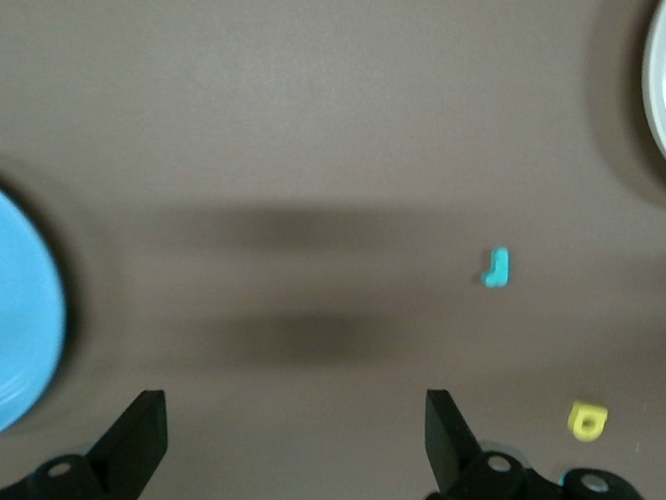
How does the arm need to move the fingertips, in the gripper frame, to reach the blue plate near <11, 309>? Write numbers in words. left by one hundred ninety millimetres, up by three millimetres, forward by one hundred fifteen millimetres
